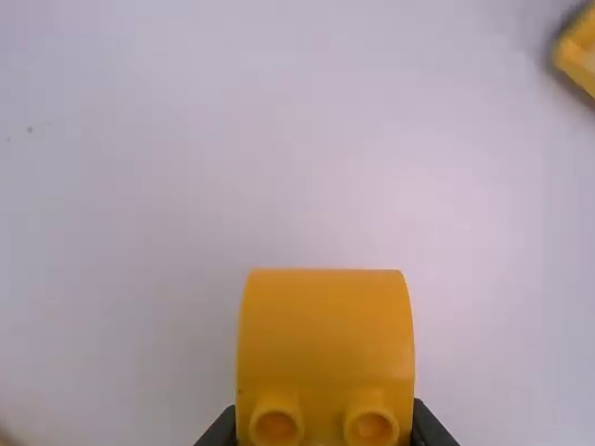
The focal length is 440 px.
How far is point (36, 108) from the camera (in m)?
0.204
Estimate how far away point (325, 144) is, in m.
0.201
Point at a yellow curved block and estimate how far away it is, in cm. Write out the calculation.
Location: (328, 365)
Edges: (237, 400), (412, 400)
Size in pixels = 412 - 237 = 175 px
Real size ≈ 3.1 cm
Distance = focal length * real size / size in pixels = 440 * 3.1 / 175 = 7.8 cm
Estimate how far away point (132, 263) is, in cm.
20.3
